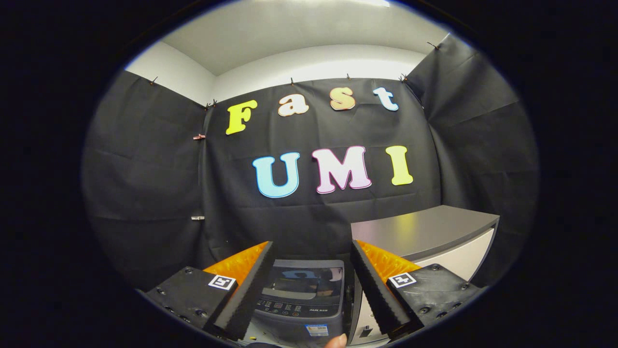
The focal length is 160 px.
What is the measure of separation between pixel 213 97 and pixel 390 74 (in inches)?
72.12

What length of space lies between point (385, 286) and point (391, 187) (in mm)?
973

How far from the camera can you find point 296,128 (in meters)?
1.03

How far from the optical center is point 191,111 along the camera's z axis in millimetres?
922

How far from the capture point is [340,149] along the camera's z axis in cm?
98.4

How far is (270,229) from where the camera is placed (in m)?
0.94

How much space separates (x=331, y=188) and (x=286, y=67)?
1.42m

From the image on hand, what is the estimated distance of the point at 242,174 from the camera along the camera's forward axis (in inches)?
39.54

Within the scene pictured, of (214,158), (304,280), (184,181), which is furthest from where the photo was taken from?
(214,158)

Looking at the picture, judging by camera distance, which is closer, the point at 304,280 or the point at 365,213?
the point at 304,280

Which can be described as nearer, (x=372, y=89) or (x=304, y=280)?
(x=304, y=280)

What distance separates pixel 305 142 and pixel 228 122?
2.276 ft

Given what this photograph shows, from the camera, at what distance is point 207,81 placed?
1.17 m

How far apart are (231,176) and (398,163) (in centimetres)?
113.9

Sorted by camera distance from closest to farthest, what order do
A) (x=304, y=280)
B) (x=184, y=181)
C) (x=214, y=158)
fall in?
(x=304, y=280) < (x=184, y=181) < (x=214, y=158)

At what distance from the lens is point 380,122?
3.231 feet

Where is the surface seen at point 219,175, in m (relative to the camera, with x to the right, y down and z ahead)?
(-0.669, -0.044, 1.001)

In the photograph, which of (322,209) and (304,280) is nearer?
(304,280)

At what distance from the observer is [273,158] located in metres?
1.01

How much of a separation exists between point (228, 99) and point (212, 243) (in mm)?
1406

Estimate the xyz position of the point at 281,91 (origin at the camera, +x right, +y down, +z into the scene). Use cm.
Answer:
(-25.9, -84.3, 108.7)

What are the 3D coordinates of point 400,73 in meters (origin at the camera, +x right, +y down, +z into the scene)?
(0.863, -1.212, 1.017)

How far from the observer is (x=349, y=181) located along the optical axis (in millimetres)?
953
